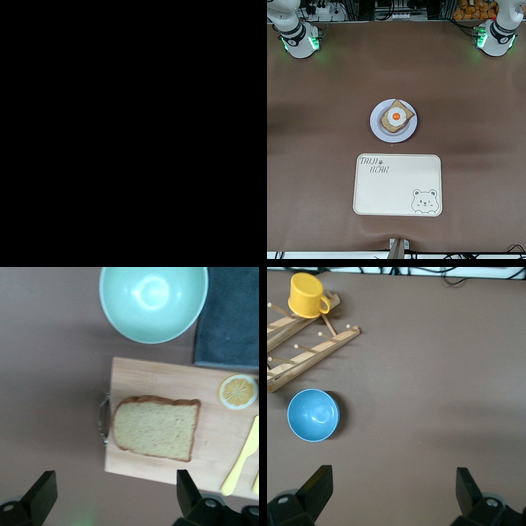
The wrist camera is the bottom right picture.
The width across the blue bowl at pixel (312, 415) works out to 13 cm.
